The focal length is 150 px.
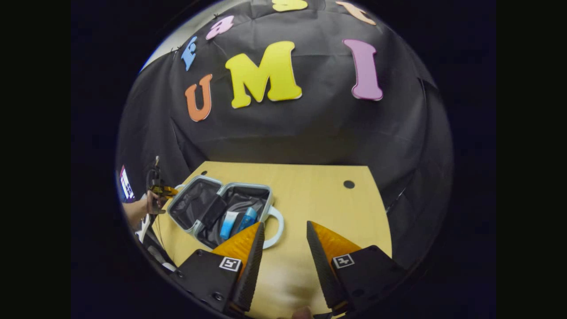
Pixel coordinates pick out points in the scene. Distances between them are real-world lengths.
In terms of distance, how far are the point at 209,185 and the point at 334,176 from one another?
23.04 inches

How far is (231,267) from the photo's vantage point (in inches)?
2.53

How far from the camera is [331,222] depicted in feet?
1.470

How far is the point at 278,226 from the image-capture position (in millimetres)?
462

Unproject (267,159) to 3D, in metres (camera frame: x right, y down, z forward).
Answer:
(-0.081, -0.085, 0.796)

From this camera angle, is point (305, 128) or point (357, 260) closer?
point (357, 260)

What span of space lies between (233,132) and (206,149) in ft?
0.837

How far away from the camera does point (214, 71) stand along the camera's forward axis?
1.669ft

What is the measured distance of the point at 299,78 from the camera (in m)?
0.494

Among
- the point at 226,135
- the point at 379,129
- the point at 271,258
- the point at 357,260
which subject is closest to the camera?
the point at 357,260

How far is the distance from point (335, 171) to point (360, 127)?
0.268 m

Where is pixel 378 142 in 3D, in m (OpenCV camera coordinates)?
(0.467, -0.165, 0.587)

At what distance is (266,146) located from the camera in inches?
29.33

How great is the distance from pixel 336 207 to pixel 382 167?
1.381 feet

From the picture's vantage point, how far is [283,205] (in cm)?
54.5

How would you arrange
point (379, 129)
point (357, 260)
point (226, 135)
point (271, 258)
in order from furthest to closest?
point (226, 135), point (379, 129), point (271, 258), point (357, 260)

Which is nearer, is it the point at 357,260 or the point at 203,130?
the point at 357,260

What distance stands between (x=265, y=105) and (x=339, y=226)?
0.642 m

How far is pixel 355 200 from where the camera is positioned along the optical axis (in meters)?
0.508

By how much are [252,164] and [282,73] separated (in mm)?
570

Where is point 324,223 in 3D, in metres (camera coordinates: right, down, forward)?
(0.141, 0.195, 0.447)

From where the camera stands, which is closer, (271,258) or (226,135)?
(271,258)

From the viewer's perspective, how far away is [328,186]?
0.597 metres
